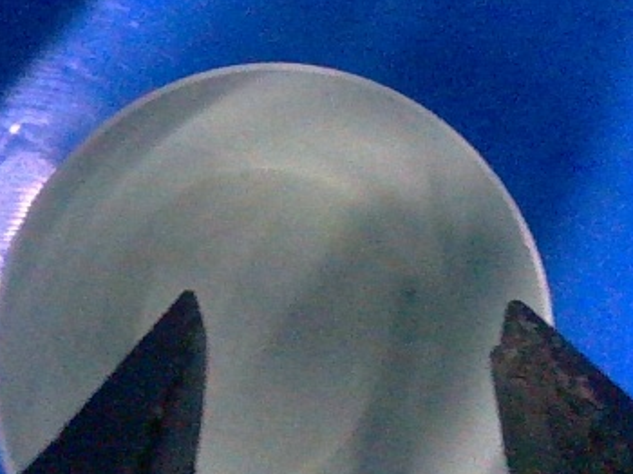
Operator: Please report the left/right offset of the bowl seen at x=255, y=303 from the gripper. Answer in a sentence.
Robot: Relative to the jaws, the side-to-side position of the bowl seen at x=255, y=303 is 1.9 centimeters left.
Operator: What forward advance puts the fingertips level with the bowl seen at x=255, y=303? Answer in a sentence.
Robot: Along where the gripper points, the separation between its tips and the bowl seen at x=255, y=303 is 7.2 centimeters.
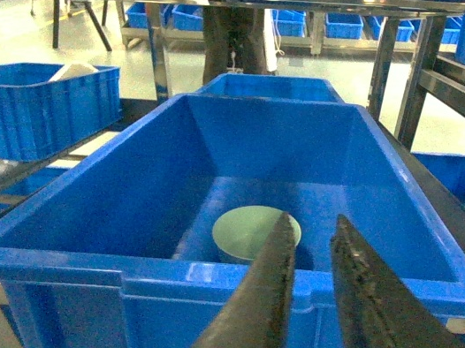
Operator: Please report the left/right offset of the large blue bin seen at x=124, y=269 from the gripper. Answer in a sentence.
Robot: Relative to the jaws, the side-to-side position of the large blue bin seen at x=124, y=269 is 11.0 centimeters left.
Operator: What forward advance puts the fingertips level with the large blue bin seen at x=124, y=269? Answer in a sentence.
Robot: Along where the gripper points, the separation between its tips and the large blue bin seen at x=124, y=269 is 7.6 centimeters.
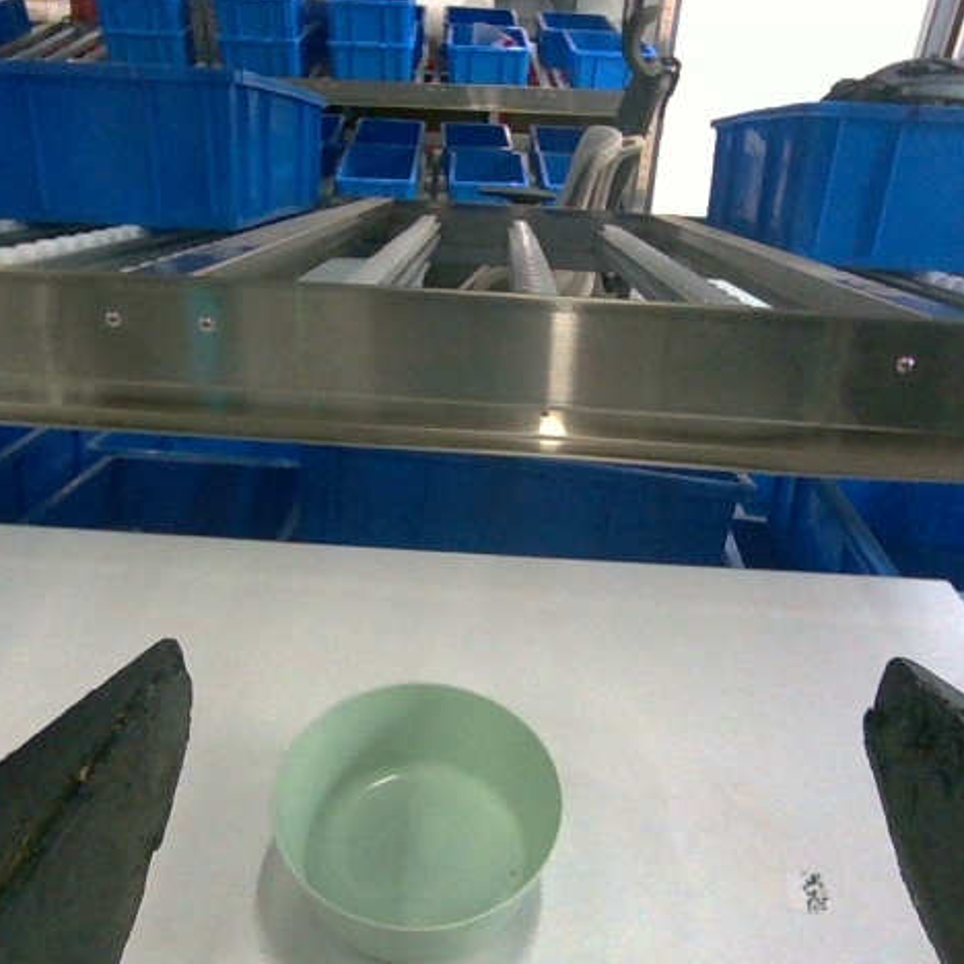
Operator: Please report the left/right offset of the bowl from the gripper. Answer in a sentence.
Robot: Relative to the jaws, the side-to-side position of the bowl is 3.0 centimeters left.
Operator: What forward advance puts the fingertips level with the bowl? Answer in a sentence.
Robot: Along where the gripper points, the separation between its tips and the bowl is 18.0 centimeters.
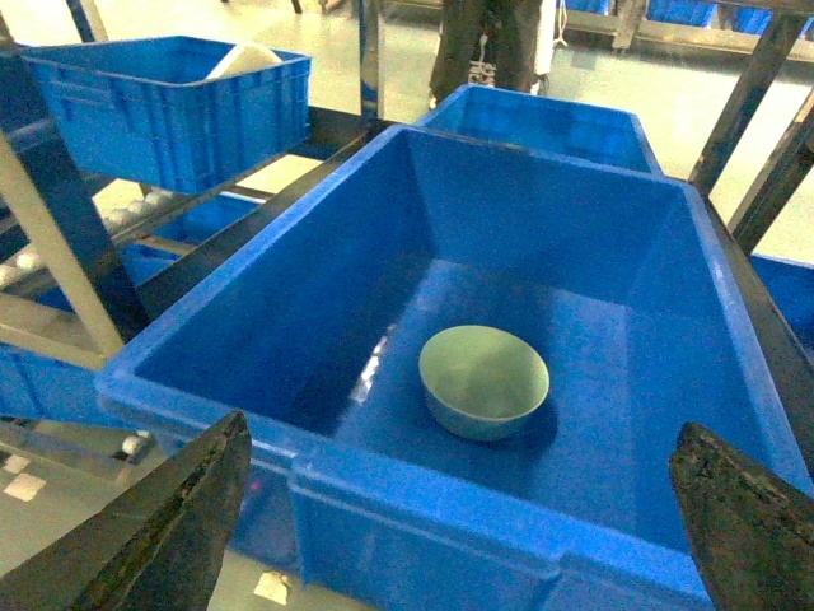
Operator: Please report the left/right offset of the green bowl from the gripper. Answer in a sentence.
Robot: Relative to the jaws, the side-to-side position of the green bowl is 5.3 centimeters right.
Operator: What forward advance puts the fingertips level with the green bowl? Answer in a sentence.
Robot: Along where the gripper points, the separation between its tips and the green bowl is 34.7 centimeters.
